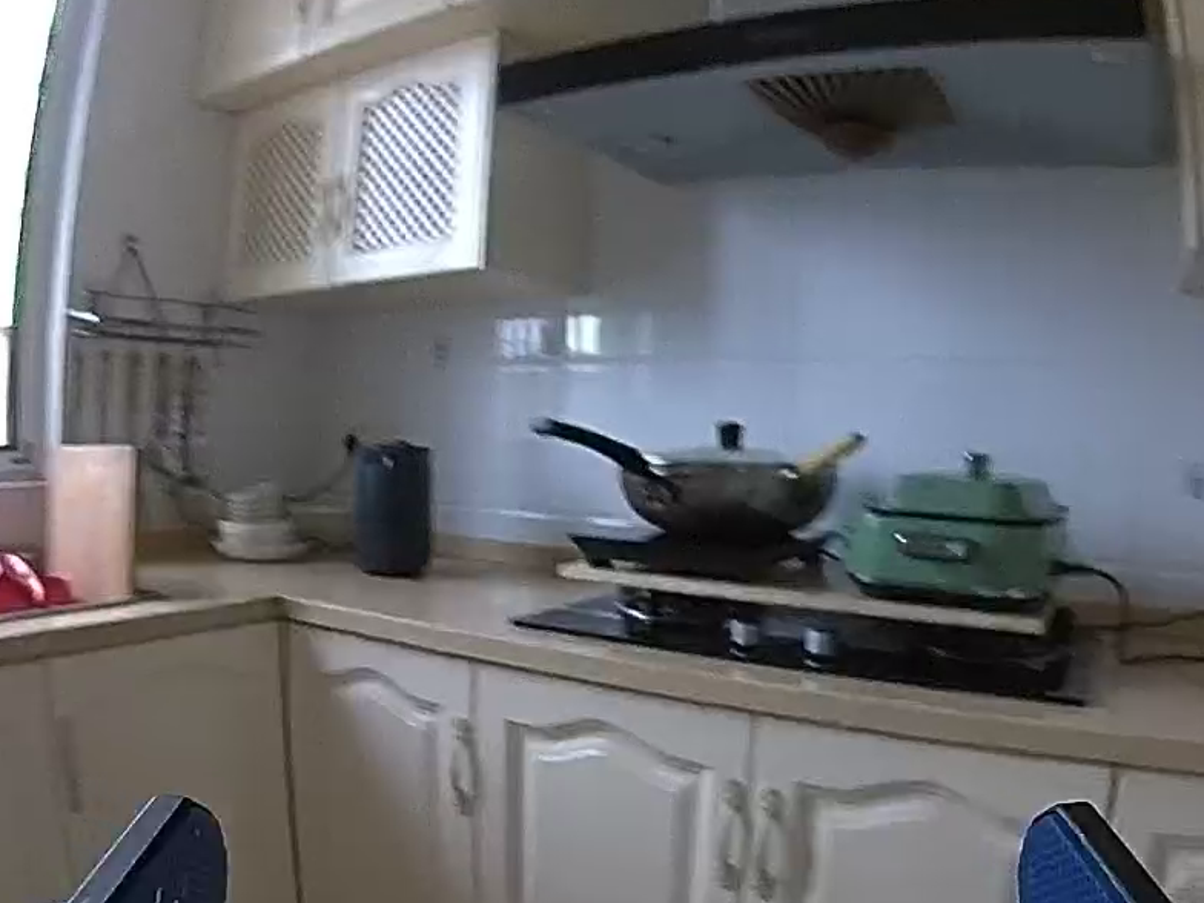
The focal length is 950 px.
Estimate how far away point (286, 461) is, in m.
2.089
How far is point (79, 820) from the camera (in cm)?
112.4
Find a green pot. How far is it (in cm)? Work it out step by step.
Location: (972, 536)
Endpoints: (947, 602), (962, 472)
Span in the image = sqrt((962 - 947)^2 + (602 - 472)^2) = 131 px
Real span: about 15.1 cm
Depth = focal length * real span / span in the image = 950 * 15.1 / 131 = 109.5 cm
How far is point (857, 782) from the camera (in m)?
1.000
